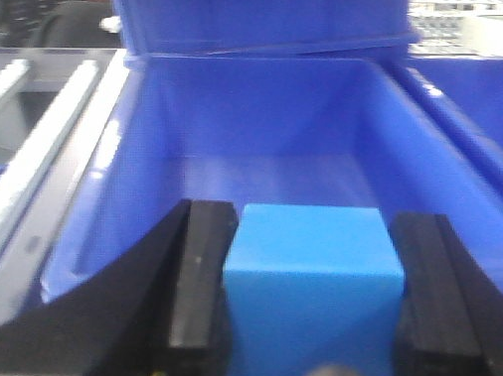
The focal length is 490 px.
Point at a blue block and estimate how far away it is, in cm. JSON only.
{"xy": [315, 278], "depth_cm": 9.1}
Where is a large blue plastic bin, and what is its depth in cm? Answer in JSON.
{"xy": [295, 131], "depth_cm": 78.0}
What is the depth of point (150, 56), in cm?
70.5
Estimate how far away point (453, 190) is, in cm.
47.5
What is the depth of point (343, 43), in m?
0.745
